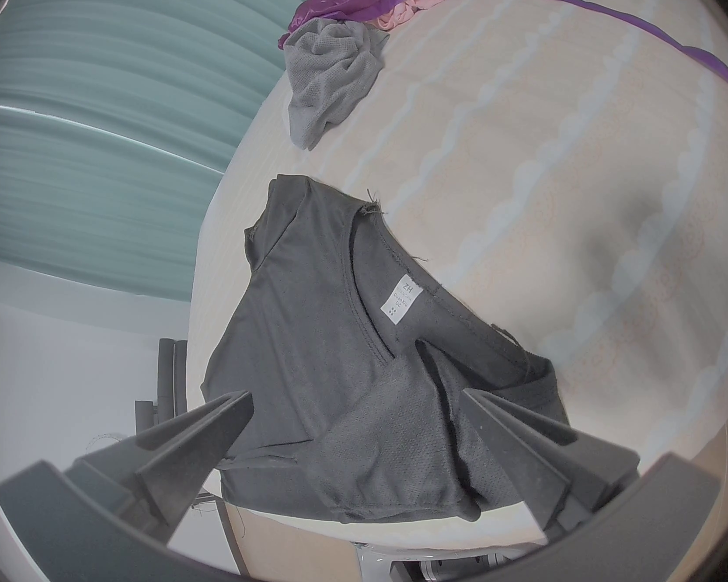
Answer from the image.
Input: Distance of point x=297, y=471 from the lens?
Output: ~20.8 centimeters
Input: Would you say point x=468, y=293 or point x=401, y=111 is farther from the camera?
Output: Point x=401, y=111
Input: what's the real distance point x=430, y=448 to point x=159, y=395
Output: ~238.4 centimeters
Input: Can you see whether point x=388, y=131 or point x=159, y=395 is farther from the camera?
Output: Point x=159, y=395
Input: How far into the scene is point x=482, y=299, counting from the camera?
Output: ~12.9 centimeters
